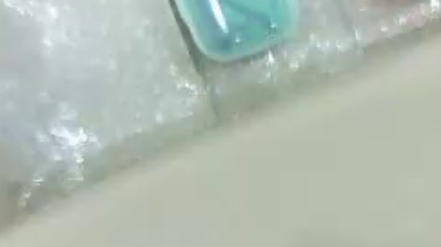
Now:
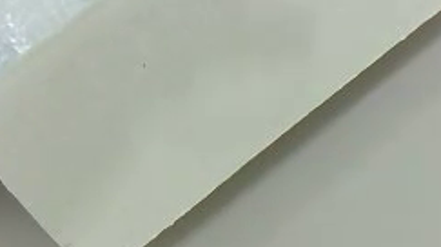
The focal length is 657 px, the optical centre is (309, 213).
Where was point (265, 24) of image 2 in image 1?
[374, 204]
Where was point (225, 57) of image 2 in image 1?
[320, 231]
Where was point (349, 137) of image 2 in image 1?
out of view
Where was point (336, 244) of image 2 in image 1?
out of view
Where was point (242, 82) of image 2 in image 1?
out of view
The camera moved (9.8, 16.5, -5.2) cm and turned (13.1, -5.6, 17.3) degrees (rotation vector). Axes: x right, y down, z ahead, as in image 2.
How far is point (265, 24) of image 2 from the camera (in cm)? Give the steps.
In image 1: (374, 204)
Lens distortion: too large to triangulate
Estimated depth ~ 37.2 cm
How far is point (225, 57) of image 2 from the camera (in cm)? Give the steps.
In image 1: (320, 231)
Lens distortion: small
With the camera's turn undone = (320, 231) rotated by (-13.1, 5.6, -17.3) degrees = (414, 369)
Shift in y = 369 - 57 = 312 px
Pixels from centre = 369 - 213 = 156 px
Depth = (focal length * move down - pixels from centre * move ahead) / shift = (657 * 16.5 - 156 * (-5.2)) / 312 = (10840.5 - (-811.2)) / 312 = 11651.7 / 312 = 37.3 cm
